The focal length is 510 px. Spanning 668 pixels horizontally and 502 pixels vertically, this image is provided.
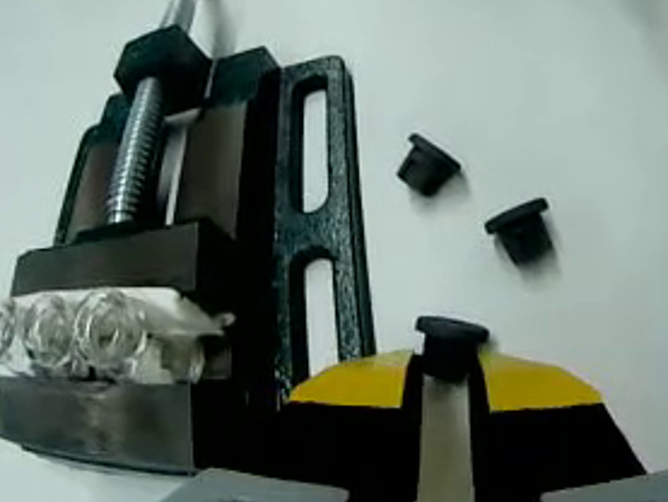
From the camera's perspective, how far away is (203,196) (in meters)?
0.16

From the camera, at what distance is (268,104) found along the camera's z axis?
0.18 metres

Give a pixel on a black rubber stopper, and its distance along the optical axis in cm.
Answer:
(447, 343), 12.6 cm

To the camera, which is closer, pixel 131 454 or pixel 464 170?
pixel 131 454

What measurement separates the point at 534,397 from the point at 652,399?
4.8 centimetres

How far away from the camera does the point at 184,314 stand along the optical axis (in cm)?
11.9

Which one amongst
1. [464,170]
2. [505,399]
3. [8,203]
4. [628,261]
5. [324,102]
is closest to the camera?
[505,399]

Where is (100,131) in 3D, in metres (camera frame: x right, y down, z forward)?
(-0.100, -0.044, 0.194)

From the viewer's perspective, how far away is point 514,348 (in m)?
0.13

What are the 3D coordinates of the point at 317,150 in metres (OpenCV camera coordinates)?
(-0.006, -0.035, 0.180)

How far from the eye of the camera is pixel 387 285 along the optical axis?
0.493 ft

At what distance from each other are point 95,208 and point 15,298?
0.163 feet

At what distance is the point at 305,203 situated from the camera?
0.561ft

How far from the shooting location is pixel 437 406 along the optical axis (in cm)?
13.0

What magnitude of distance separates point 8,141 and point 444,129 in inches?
10.56

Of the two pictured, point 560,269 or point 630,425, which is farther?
point 560,269

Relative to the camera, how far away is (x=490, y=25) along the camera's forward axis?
180mm
